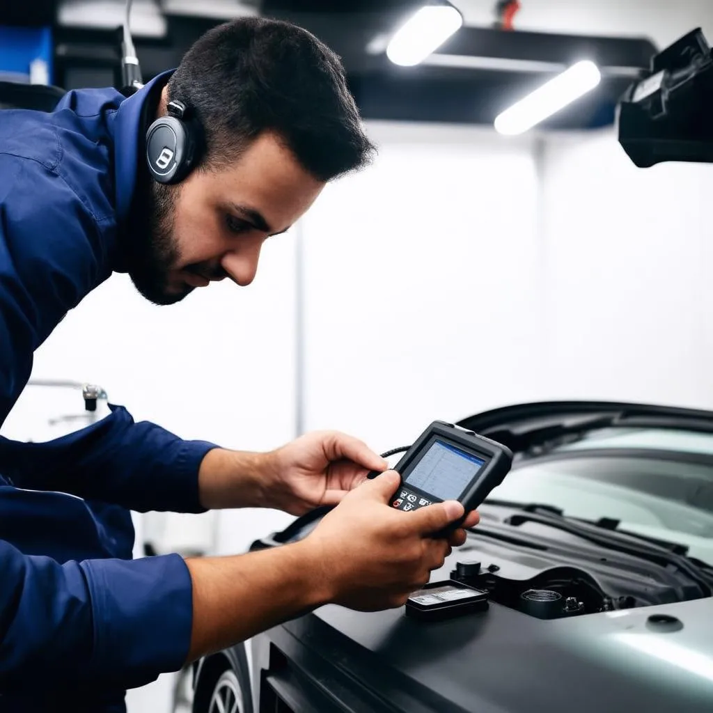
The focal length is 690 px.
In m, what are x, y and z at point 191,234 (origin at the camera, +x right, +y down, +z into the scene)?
(-0.24, -0.18, 1.02)

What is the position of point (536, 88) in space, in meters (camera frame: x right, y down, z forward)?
(0.78, -1.16, 3.00)

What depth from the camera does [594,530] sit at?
129 centimetres

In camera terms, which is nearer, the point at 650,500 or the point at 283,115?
the point at 283,115

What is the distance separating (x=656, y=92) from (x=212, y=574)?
0.97 m

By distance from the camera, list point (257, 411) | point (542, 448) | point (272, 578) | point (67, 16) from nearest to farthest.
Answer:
point (272, 578)
point (542, 448)
point (67, 16)
point (257, 411)

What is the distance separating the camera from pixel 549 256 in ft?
13.0

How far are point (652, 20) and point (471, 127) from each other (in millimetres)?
1087

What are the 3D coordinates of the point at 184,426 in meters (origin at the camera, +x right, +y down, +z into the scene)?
(-0.78, 0.32, 3.14)

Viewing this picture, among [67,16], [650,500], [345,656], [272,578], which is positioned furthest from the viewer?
[67,16]

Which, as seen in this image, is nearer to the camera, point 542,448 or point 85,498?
point 85,498

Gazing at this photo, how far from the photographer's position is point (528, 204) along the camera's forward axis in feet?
12.9

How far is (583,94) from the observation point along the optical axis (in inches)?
121

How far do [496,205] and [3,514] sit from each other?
11.0 feet

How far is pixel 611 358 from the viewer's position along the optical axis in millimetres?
3549

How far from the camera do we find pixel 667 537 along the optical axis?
49.1 inches

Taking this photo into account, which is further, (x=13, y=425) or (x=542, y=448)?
(x=13, y=425)

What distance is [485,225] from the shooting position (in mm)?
3840

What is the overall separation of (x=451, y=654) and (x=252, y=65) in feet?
2.69

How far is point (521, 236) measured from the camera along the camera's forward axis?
3.91m

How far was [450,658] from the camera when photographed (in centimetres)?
81

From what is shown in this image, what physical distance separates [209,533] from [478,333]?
5.93 ft

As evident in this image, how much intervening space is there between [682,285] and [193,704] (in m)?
2.70
